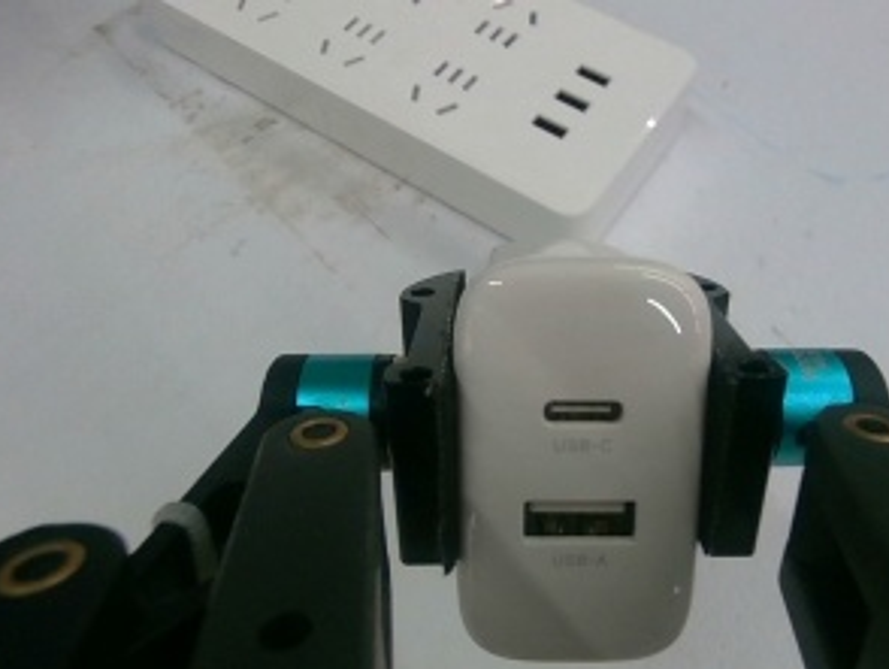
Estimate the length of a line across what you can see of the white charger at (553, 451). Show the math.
Physical size ≈ 3.4 cm
Edge pixels: (464, 451), (700, 451)
Size in pixels = 700 − 464 = 236 px
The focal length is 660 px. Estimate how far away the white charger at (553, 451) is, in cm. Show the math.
Distance from the camera = focal length × physical size / size in pixels = 660 × 3.4 / 236 = 9.5 cm
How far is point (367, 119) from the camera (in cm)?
23.0
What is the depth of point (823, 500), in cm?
7.4
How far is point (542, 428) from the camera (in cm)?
9.3
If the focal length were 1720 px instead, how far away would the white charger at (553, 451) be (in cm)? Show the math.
Distance from the camera = focal length × physical size / size in pixels = 1720 × 3.4 / 236 = 24.8 cm
